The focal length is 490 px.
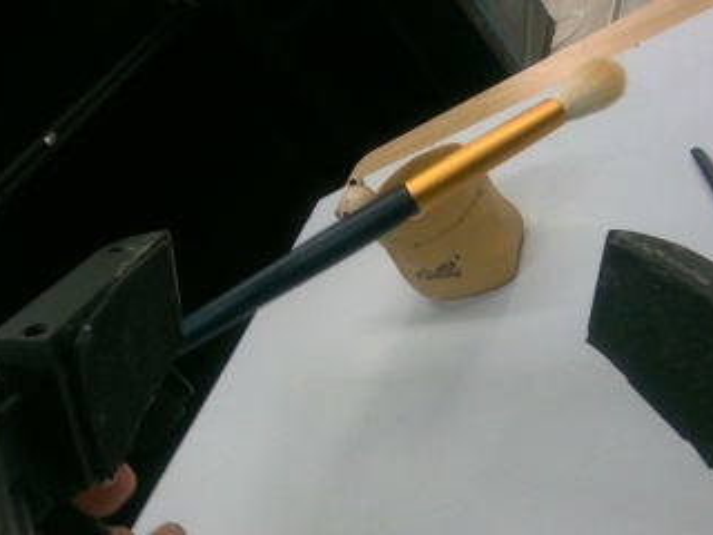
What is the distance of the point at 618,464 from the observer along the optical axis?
0.19 m

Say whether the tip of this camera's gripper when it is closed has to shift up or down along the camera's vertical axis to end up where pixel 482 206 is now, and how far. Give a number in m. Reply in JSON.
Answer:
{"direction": "up", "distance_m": 0.042}

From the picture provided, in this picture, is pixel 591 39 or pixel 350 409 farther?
pixel 591 39

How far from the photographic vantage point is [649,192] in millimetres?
267

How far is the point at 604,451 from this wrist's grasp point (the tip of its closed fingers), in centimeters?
14.6

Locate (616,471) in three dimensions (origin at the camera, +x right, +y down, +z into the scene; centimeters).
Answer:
(10.3, 8.1, 19.1)

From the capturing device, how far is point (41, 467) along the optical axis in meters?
0.07

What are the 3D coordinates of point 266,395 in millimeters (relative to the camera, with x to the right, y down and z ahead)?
(-81, 114, 432)

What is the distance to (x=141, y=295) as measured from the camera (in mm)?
83

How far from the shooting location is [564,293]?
265mm

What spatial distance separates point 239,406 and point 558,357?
1.023ft

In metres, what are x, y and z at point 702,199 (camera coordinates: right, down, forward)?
(0.172, -0.034, 0.240)

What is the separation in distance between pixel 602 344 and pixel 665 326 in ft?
0.05

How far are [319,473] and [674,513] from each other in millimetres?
204

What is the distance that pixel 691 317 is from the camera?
0.07 meters

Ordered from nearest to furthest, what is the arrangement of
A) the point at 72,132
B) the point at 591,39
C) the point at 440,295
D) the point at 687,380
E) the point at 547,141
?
the point at 687,380 < the point at 440,295 < the point at 547,141 < the point at 591,39 < the point at 72,132

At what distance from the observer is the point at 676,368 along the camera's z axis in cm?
7.2

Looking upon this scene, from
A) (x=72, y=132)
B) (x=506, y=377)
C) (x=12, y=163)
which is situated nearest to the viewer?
(x=506, y=377)

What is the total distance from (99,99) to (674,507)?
124.7 cm

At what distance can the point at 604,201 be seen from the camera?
0.935 ft

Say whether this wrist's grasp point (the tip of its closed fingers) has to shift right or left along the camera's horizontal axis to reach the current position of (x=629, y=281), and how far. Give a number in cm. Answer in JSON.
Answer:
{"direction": "right", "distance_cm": 3.7}

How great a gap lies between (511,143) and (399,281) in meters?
0.29

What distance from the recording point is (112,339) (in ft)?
0.24

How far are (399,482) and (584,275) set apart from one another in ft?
0.50

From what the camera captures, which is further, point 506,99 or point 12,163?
point 12,163

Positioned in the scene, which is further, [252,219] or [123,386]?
[252,219]

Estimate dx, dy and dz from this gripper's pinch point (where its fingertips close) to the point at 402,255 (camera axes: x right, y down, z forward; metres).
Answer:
(0.021, -0.014, 0.192)
